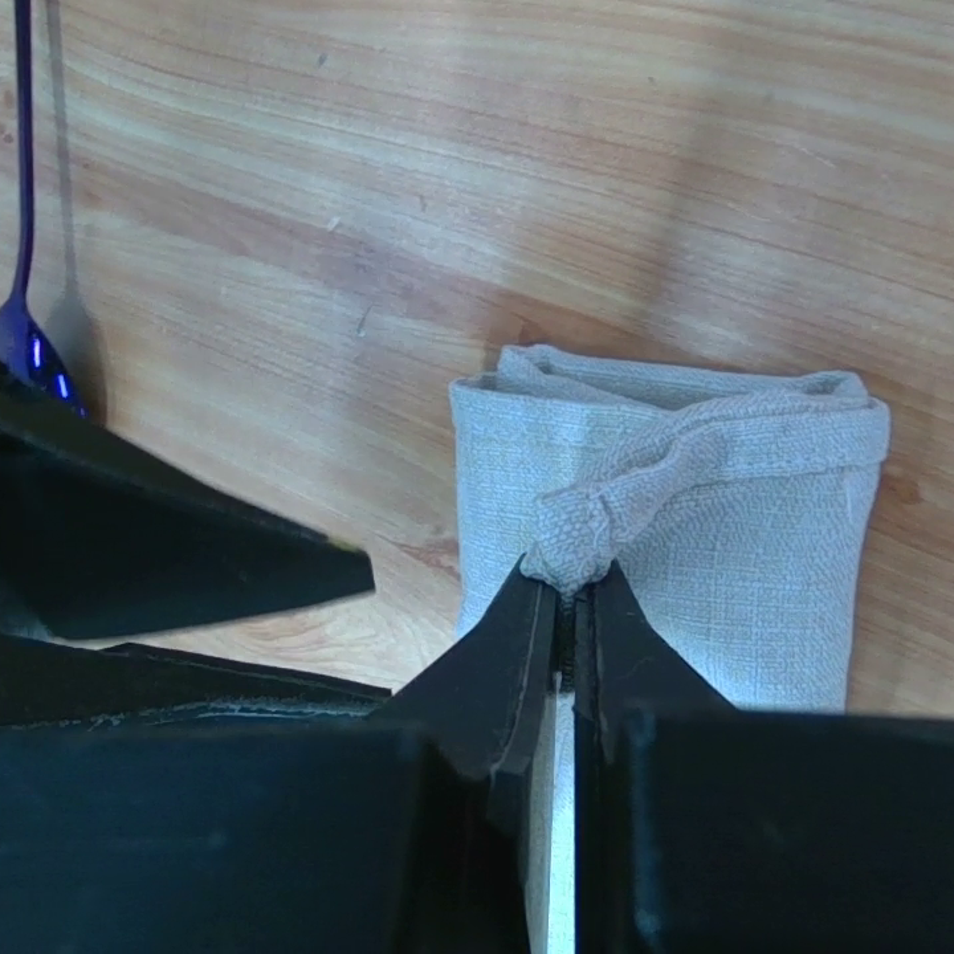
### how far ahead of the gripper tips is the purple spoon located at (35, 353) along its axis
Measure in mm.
109

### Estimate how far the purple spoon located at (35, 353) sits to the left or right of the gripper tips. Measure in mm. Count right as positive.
-159

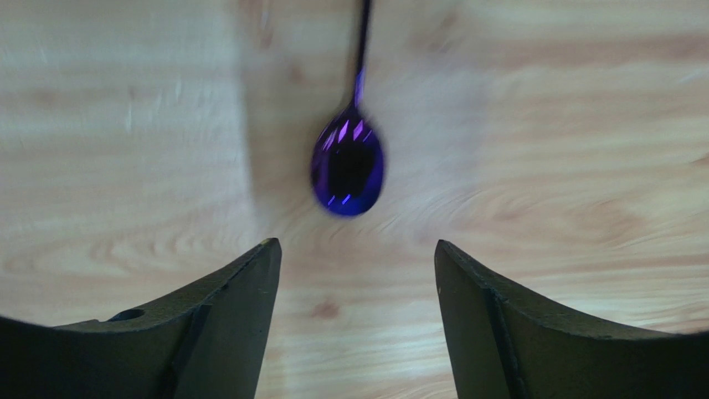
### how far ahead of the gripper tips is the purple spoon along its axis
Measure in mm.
55

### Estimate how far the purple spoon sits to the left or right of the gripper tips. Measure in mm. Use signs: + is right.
-6

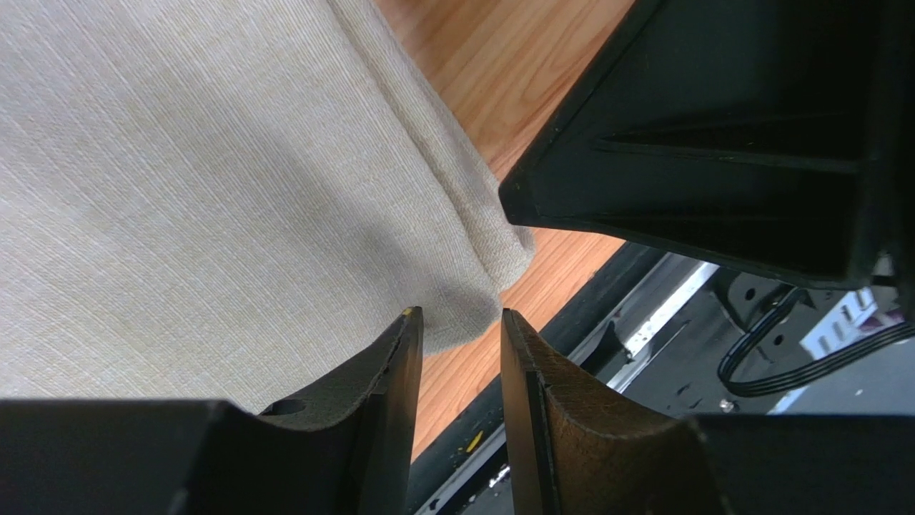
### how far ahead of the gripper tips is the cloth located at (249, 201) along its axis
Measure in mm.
22

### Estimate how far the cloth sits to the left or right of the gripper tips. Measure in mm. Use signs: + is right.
-65

